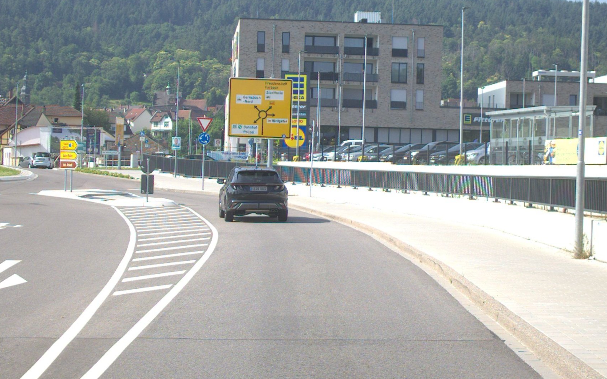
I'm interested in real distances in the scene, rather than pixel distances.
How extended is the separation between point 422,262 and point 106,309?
317 inches

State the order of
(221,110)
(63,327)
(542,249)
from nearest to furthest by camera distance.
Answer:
(63,327)
(542,249)
(221,110)

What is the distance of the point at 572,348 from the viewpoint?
998 centimetres

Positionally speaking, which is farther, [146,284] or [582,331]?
[146,284]

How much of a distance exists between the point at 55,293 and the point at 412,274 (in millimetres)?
5491

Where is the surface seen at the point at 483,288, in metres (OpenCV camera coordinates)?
(2.21, 1.20, 15.04)

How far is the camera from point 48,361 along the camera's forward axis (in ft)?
31.5

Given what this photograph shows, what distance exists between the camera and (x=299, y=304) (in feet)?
45.7

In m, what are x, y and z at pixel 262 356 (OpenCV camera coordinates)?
(-0.33, 1.35, 9.96)

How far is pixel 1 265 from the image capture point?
18.5 meters

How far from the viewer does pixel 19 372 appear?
915 cm

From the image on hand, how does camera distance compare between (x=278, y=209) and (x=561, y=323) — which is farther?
(x=278, y=209)

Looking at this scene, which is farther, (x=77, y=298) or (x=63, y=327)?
(x=77, y=298)

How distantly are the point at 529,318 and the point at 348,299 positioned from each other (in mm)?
3008

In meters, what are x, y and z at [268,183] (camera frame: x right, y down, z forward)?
(-1.01, -0.17, 35.50)

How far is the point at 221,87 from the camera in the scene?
202 feet

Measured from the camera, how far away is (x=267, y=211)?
3580 cm

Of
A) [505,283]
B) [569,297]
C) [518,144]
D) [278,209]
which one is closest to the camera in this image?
[569,297]

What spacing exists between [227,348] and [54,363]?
5.37 feet

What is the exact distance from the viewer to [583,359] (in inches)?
371

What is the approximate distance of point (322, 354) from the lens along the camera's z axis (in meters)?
10.2

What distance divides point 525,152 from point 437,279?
3893cm

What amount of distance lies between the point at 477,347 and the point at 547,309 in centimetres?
220
